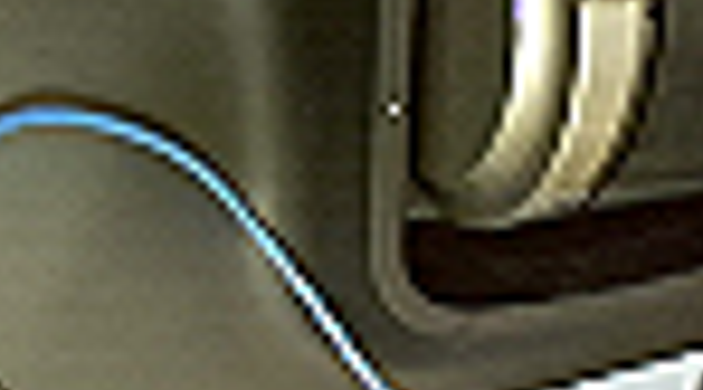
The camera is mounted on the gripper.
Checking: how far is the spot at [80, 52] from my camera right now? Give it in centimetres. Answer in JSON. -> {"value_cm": 24.2}
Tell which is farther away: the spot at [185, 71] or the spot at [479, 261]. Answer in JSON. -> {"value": "spot at [479, 261]"}
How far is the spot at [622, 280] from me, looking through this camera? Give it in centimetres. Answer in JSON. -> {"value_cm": 30.5}
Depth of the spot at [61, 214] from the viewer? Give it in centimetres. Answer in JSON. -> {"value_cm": 24.8}
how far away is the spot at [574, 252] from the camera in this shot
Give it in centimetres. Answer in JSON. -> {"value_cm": 32.2}
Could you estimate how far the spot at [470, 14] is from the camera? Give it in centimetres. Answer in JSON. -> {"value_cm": 21.0}
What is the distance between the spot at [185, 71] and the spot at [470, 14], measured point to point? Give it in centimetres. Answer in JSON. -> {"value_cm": 9.0}
